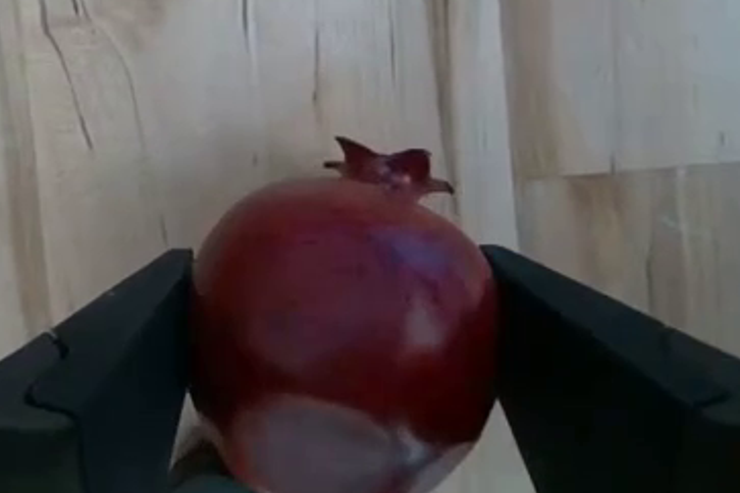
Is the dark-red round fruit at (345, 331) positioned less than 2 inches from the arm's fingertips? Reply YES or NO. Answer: YES.
